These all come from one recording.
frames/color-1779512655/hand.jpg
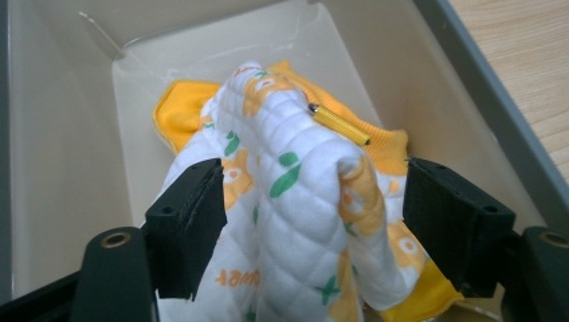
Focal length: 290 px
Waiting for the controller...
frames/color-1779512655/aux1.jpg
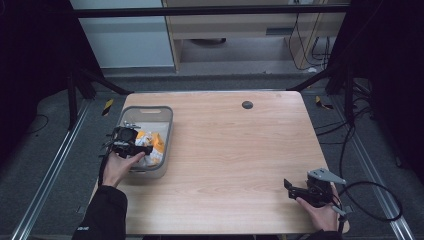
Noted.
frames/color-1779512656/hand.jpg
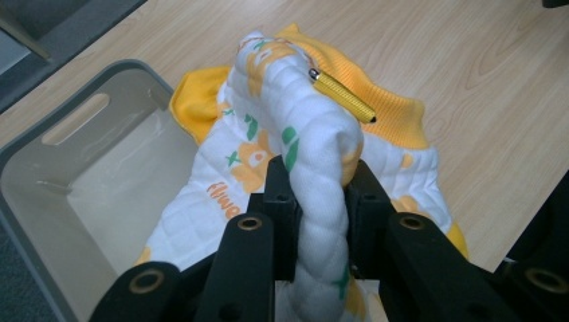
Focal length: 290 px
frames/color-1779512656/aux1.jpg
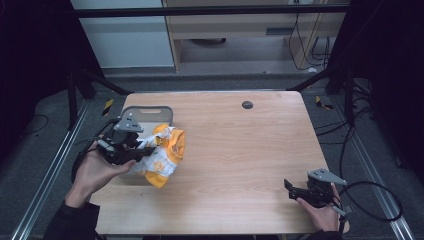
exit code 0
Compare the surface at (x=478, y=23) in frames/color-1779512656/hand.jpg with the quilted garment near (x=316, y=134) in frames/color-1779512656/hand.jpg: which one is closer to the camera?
quilted garment near (x=316, y=134) in frames/color-1779512656/hand.jpg
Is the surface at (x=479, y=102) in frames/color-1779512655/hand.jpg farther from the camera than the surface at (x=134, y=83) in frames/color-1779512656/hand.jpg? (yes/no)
No.
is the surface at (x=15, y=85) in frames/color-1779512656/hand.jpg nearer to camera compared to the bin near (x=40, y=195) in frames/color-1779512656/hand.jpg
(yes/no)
No.
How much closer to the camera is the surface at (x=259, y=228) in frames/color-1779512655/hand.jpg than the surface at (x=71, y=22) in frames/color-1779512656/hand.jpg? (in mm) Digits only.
1392
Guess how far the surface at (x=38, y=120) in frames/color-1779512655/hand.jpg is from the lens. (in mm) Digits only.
135
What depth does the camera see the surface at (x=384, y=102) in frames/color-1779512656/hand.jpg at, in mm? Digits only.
115
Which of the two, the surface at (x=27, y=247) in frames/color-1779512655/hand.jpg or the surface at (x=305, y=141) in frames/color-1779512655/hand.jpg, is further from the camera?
surface at (x=27, y=247) in frames/color-1779512655/hand.jpg
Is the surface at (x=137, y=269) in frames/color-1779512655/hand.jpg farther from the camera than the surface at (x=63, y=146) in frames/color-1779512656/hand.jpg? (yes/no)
No.
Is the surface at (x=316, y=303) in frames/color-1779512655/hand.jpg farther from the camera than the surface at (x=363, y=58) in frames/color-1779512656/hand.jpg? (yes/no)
No.
